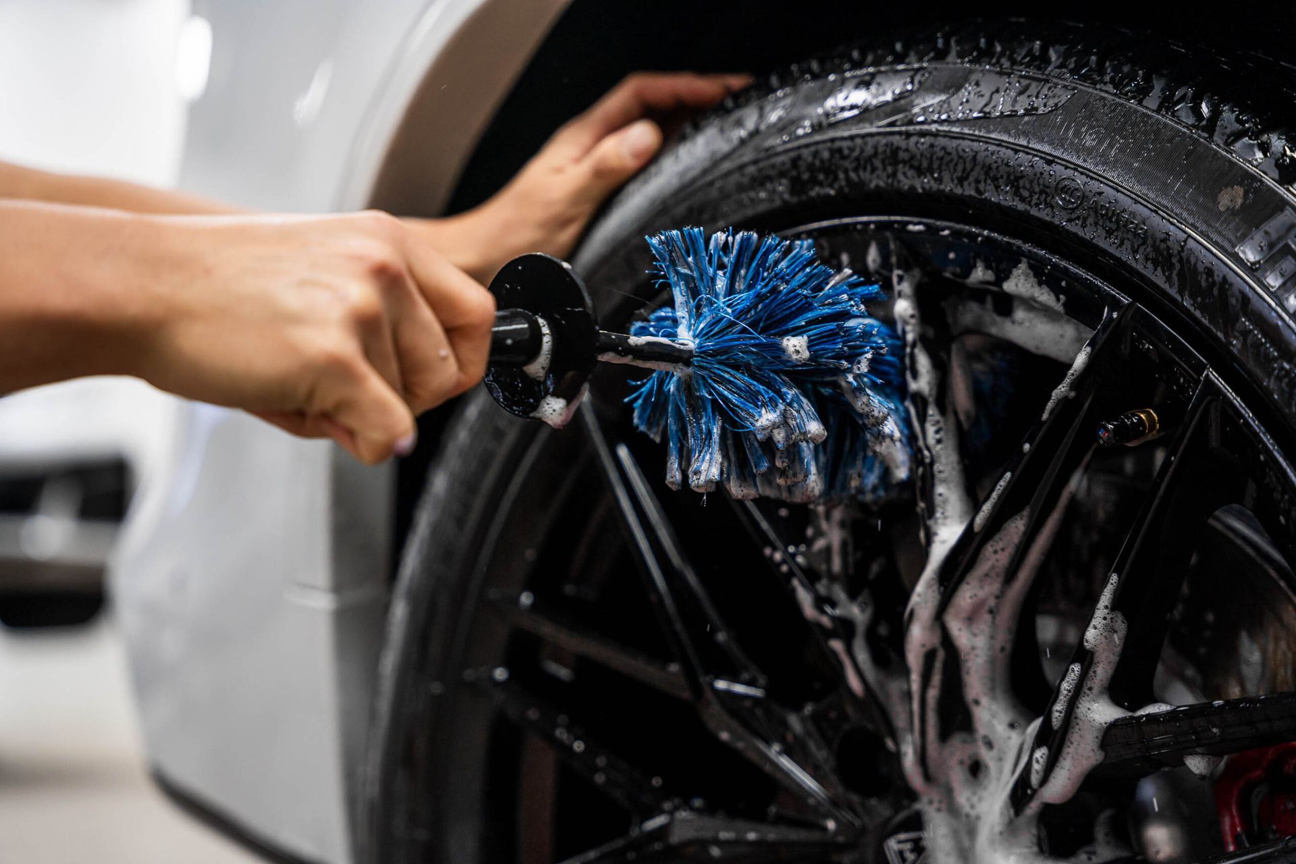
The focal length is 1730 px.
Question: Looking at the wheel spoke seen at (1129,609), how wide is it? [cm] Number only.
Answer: 3.2

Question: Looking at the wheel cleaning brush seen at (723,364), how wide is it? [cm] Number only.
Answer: 13.2

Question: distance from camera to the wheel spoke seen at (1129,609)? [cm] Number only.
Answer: 82.5

